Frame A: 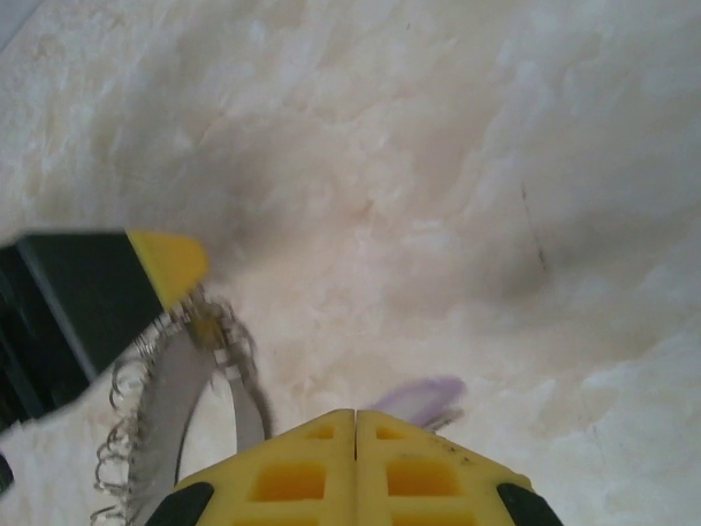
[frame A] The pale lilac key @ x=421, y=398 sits 0.183 m from the camera.
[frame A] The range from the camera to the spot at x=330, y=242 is 0.218 m.
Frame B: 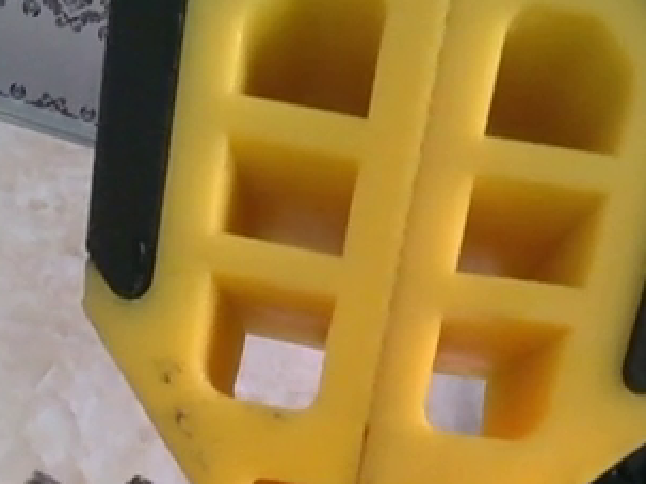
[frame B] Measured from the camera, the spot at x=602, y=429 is 0.068 m away.
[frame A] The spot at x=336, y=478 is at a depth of 0.065 m.
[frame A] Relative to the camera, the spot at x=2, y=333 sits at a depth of 0.155 m.
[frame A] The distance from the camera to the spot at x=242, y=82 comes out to 0.271 m.
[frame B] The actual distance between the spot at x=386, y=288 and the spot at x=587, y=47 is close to 0.025 m.
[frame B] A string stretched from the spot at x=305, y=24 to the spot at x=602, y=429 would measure 0.042 m.
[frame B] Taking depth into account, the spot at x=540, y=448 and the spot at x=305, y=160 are 0.031 m apart.
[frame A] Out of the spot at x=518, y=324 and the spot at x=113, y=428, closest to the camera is the spot at x=518, y=324.
